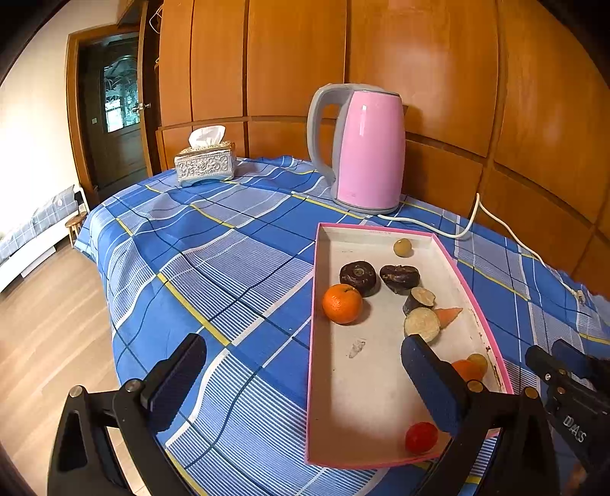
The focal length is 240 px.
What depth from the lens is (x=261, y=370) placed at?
0.623 ft

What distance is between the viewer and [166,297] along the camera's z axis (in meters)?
0.25

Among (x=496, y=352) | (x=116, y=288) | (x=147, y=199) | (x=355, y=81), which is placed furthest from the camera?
(x=147, y=199)

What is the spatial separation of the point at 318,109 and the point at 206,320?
1.201 feet

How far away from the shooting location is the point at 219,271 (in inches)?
11.61

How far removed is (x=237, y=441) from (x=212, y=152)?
63.2 centimetres

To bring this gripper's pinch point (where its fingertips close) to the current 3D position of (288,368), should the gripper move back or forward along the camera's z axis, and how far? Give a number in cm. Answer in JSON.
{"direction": "forward", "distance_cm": 6.2}

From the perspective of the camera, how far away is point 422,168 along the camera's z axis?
48.6 cm

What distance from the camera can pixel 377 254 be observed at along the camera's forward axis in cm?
33.0

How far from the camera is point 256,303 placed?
0.25 meters

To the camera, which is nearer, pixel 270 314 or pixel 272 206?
pixel 270 314

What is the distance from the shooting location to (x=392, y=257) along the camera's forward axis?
12.82 inches

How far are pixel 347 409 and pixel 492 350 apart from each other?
0.16m

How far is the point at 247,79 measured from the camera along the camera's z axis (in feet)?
1.99

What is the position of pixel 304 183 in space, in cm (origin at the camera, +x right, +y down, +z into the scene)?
(0.4, -20.2, 55.6)

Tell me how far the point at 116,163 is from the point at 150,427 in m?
4.16

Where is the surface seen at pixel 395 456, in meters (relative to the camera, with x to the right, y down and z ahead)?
(0.072, 0.148, 0.126)

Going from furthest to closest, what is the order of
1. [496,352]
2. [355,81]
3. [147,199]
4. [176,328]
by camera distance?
[147,199] > [355,81] > [176,328] > [496,352]

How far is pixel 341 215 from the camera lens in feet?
1.39

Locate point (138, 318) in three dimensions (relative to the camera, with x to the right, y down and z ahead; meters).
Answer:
(-0.222, 0.071, 0.254)

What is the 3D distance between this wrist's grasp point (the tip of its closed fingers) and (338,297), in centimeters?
9.3

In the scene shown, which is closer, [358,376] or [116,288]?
[358,376]

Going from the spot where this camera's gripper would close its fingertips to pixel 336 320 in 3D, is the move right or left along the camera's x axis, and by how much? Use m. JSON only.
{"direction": "right", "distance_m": 0.032}

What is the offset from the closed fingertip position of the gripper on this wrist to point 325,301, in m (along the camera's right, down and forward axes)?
(0.021, 0.000, 0.092)

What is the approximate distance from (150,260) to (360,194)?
382 millimetres

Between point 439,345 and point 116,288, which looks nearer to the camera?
point 439,345

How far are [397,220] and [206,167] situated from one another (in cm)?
50.8
